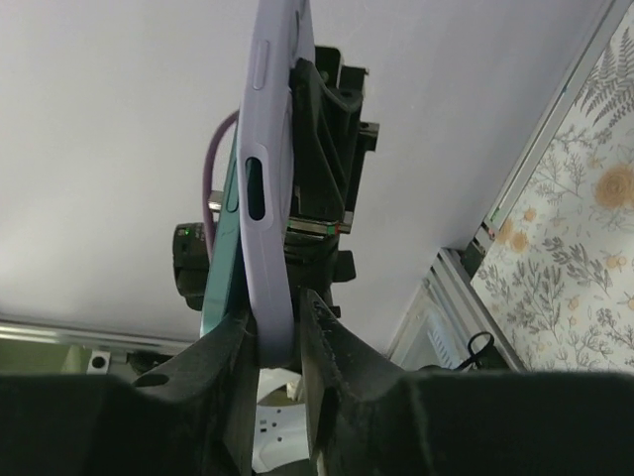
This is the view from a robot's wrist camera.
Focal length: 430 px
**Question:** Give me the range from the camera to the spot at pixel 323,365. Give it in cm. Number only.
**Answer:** 8.1

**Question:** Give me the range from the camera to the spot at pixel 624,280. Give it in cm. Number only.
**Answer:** 43.9

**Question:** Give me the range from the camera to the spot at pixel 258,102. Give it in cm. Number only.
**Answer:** 13.1

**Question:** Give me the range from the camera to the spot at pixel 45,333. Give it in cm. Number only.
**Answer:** 74.5

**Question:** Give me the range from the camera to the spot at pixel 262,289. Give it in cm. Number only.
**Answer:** 12.2

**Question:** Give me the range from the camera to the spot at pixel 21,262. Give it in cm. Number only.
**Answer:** 68.4

